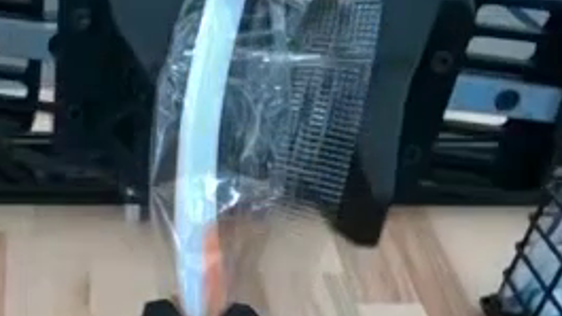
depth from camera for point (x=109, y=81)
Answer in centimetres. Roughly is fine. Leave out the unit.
17
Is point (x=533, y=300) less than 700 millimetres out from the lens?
yep
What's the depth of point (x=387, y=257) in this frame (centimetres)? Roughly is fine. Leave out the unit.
51
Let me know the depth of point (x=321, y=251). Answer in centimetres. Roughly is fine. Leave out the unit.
50
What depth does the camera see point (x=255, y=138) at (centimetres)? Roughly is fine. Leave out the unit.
12
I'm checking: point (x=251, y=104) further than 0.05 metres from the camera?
yep
